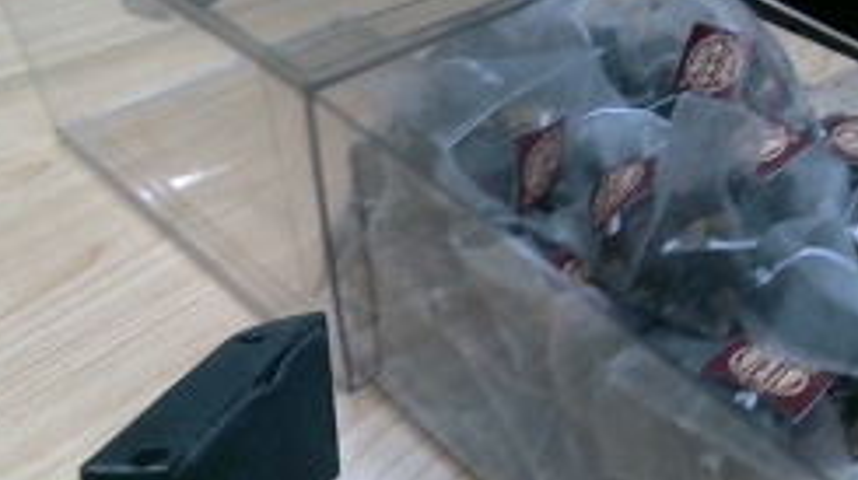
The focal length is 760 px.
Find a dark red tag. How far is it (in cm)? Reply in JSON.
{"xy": [786, 387], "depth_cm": 14.3}
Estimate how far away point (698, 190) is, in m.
0.15
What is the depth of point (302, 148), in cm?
17.6
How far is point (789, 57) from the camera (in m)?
0.24
